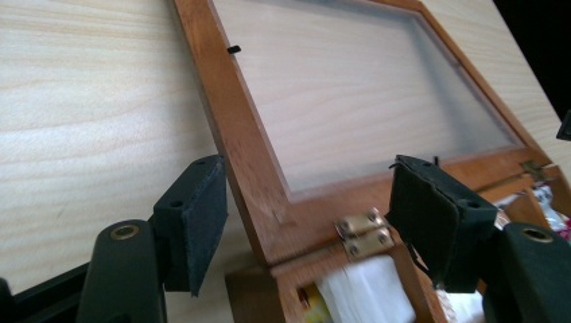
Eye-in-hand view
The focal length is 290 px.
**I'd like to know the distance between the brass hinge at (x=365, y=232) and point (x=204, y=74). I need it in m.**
0.094 meters

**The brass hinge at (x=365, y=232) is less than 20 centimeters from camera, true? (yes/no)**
Yes

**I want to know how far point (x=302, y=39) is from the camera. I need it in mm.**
214 millimeters

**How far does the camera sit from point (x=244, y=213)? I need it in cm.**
10.3 centimeters

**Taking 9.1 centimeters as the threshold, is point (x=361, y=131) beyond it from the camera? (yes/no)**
Yes

